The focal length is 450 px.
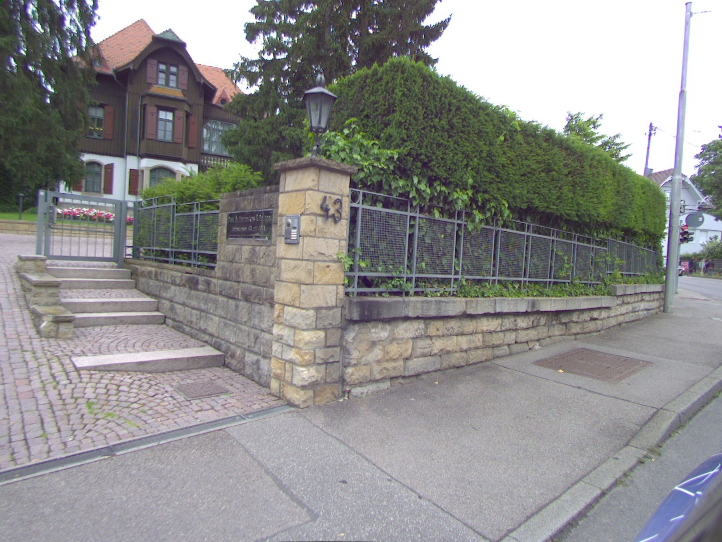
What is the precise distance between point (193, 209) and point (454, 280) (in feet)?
12.2

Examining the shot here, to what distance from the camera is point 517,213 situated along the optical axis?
6.64 metres

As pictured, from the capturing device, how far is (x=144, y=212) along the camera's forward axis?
7.79 meters

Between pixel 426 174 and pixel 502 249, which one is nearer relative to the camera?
pixel 426 174

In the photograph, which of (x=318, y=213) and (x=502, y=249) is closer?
(x=318, y=213)

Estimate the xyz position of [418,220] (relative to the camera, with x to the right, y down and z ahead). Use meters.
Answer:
(0.62, -0.53, 4.93)

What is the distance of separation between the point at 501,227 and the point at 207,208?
12.9 feet

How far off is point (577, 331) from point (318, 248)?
5816mm

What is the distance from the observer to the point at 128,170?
28.5 m

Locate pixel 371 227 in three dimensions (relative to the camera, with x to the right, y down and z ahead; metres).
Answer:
(0.11, -0.44, 4.72)

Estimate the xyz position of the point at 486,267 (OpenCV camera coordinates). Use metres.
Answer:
(1.62, -0.04, 5.95)

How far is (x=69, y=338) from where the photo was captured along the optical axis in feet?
15.8

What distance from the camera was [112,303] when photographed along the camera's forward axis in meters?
6.21

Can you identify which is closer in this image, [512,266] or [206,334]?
[206,334]

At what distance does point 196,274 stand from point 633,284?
8.81 m

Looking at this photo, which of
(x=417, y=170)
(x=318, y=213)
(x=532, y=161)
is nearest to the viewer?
(x=318, y=213)

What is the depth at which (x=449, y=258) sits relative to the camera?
17.9ft

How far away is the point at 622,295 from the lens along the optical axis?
9365 mm

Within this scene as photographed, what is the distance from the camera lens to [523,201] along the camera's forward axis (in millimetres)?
6291

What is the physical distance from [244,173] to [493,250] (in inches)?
135

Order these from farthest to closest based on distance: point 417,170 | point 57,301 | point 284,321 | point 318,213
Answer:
point 57,301
point 417,170
point 284,321
point 318,213

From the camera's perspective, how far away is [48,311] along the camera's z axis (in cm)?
480

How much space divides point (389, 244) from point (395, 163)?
818mm
